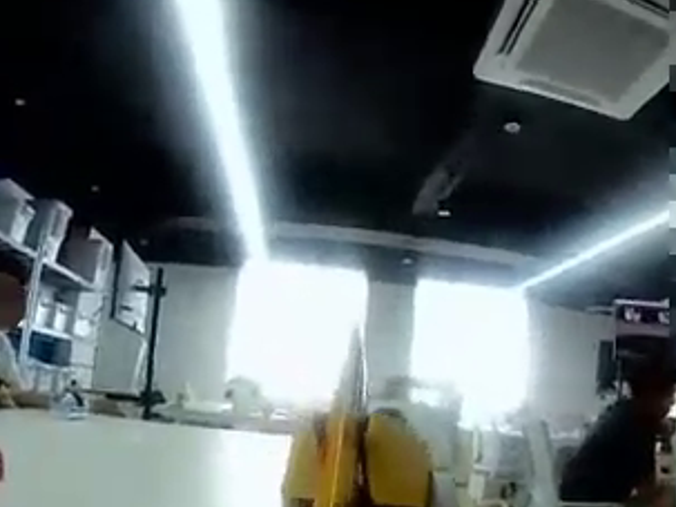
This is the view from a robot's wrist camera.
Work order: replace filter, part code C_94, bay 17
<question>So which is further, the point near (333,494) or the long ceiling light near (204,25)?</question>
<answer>I think the long ceiling light.</answer>
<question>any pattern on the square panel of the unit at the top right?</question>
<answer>It has a plain grey grille in the middle with dark slots along the edge of its white frame.</answer>
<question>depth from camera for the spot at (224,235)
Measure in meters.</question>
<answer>About 5.11 m.</answer>
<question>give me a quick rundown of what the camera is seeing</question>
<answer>A blurry, tilted view of a workspace with a dark ceiling, strip lights, two overexposed windows, shelving on the left, people at the edges and a yellow gripper-like part at the bottom.</answer>
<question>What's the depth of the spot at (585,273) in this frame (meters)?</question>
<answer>Close to 4.77 m.</answer>
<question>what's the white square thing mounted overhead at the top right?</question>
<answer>It's a ceiling cassette air-conditioning unit.</answer>
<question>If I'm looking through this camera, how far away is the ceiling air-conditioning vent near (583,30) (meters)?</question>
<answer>It's 1.70 m away.</answer>
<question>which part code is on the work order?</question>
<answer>C_94</answer>
